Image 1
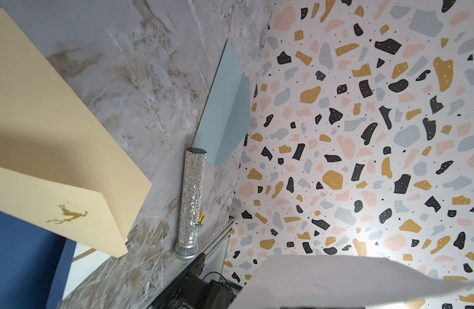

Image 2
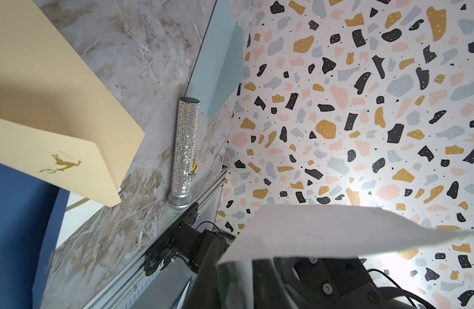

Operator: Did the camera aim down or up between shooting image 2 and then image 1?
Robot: up
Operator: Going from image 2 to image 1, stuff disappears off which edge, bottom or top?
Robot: bottom
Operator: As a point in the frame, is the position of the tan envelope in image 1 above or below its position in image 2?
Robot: below
